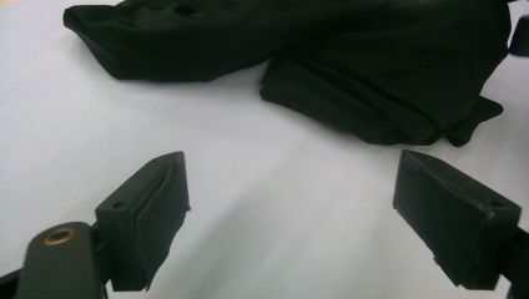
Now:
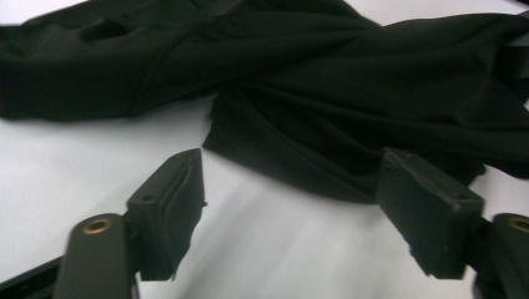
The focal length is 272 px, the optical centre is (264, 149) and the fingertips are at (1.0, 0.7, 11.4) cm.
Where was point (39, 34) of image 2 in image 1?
[137, 13]
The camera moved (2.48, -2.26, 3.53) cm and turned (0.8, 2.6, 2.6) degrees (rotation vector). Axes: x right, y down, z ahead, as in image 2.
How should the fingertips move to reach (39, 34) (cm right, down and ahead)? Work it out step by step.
Same point in image 1: (137, 13)
Lens distortion: small
With the camera's turn undone = (137, 13) rotated by (-0.8, -2.6, -2.6) degrees = (116, 21)
Shift in x = 116 - 39 = 77 px
Pixels from centre = 116 - 264 = -148 px
Depth = (focal length · move right - pixels from centre · move ahead) / shift = (272 · 2.48 - (-148) · 3.53) / 77 = (674.56 - (-522.44)) / 77 = 1197 / 77 = 15.5 cm
Right of the camera ≈ -13.0 cm
Down from the camera ≈ -6.7 cm
From the fingertips = (right, down, depth) - fingertips = (-13.0, -6.7, 15.5) - (1.0, 0.7, 11.4) = (-14.0, -7.4, 4.1) cm
Between the fingers? no
